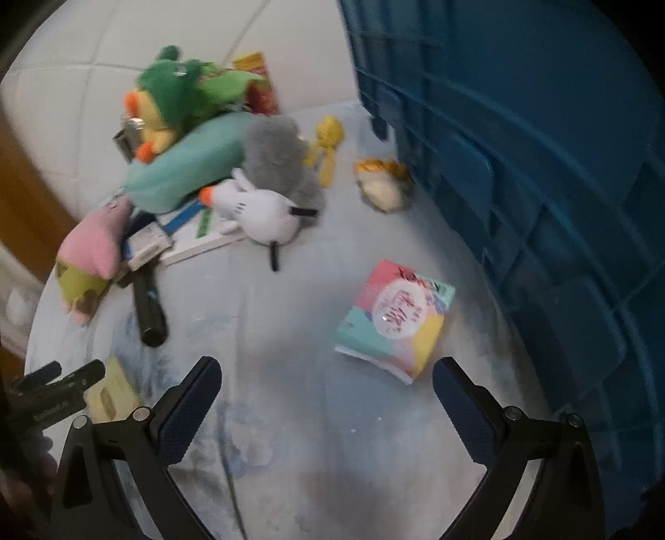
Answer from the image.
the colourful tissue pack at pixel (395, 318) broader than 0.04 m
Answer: yes
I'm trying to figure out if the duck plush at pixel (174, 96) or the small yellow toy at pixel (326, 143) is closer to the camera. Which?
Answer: the duck plush
